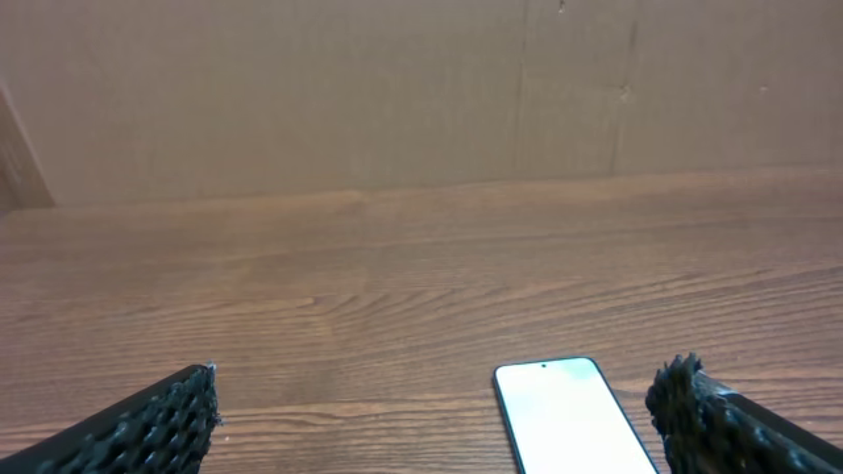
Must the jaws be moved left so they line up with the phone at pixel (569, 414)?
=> no
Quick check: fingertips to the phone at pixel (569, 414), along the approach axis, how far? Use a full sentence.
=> The fingertips would draw even with the phone at pixel (569, 414) after a forward move of 4.9 inches.
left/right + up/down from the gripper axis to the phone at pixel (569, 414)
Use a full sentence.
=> In the gripper's frame, pointing the fingers straight at the phone at pixel (569, 414) calls for a shift of 3.7 inches right and 5.9 inches down.
